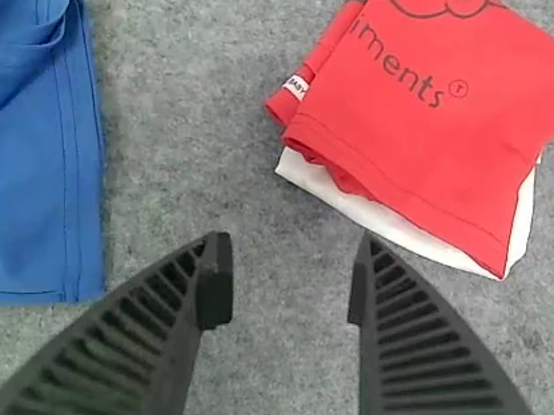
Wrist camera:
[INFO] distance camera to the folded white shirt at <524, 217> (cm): 37.6
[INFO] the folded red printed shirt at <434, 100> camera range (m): 0.358
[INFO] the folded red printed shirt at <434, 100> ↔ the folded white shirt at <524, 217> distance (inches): 3.8
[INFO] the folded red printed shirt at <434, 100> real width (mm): 169
